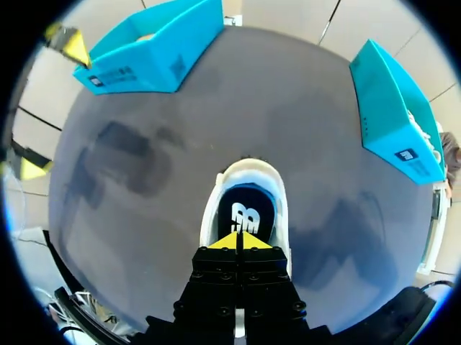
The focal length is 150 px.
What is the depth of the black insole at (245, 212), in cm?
13.7
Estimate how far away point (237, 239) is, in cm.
10.2
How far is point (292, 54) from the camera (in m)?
0.28
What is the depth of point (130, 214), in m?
0.22
